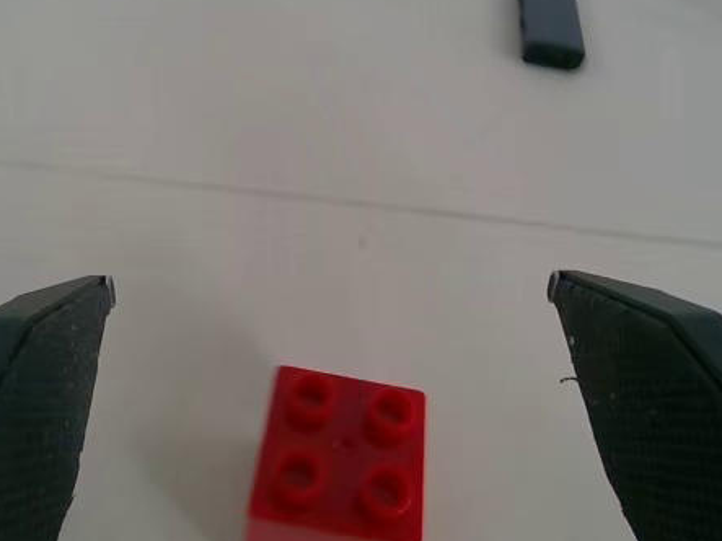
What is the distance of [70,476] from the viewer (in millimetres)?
81

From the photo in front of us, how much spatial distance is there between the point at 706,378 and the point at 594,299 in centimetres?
2.3

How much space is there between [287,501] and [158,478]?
0.033m

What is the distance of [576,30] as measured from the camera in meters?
0.318

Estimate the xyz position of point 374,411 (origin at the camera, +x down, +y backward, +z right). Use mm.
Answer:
(28, -129, 2)

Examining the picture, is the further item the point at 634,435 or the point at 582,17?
the point at 582,17

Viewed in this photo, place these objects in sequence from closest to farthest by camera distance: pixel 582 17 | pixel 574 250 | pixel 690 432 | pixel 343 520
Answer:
pixel 690 432 < pixel 343 520 < pixel 574 250 < pixel 582 17

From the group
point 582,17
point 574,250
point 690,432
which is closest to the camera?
point 690,432

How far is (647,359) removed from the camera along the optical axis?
8.1 cm

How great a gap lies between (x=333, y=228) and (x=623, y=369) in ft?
0.444

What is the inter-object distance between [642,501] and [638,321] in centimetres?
2.2

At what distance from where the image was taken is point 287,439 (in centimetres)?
12.8

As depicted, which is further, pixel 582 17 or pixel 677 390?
pixel 582 17

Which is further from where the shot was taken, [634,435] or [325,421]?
[325,421]

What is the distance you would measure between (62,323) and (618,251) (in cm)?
19.3

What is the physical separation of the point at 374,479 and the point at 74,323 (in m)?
0.067

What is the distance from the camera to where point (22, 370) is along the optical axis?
6.6 cm

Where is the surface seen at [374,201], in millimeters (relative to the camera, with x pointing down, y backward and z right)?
(-24, -225, 4)

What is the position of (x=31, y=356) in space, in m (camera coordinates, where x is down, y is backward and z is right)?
(0.010, -0.069, -0.037)

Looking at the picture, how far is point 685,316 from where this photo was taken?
3.03 inches

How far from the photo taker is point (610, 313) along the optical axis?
8.9cm

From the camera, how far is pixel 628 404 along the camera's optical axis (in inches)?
3.35

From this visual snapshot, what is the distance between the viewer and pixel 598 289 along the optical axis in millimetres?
91
